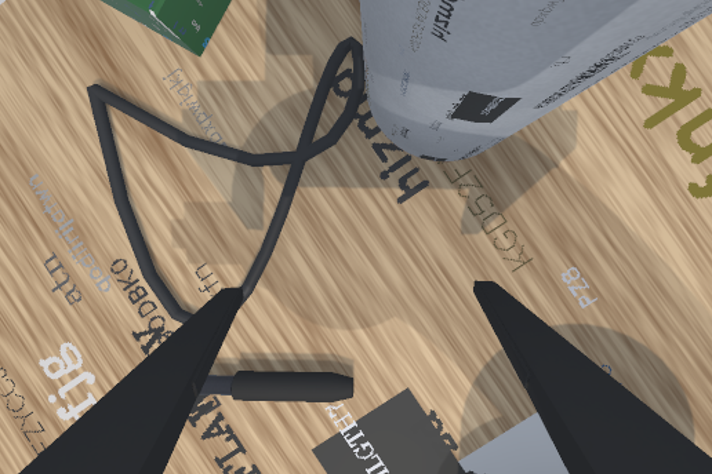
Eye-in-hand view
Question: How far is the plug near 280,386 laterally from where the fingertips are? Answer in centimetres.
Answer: 2.6 left

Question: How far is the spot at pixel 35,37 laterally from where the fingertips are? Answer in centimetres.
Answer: 11.9 left

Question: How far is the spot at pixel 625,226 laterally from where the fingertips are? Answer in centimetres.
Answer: 9.1 right

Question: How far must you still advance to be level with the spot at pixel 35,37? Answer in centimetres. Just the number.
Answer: 6.1

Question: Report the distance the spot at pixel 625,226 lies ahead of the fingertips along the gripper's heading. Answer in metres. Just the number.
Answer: 0.021

